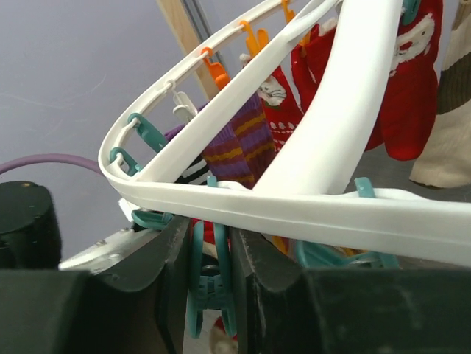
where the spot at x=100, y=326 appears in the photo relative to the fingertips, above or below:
below
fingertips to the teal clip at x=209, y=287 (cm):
3.3
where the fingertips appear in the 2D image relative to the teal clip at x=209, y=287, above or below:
above
